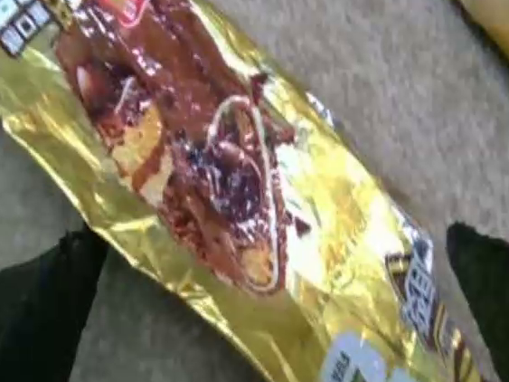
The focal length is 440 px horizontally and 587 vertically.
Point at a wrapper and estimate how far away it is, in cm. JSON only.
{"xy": [188, 150], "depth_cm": 12.3}
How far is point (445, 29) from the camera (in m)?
0.17
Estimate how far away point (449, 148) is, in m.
0.15
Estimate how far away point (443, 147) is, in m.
0.15
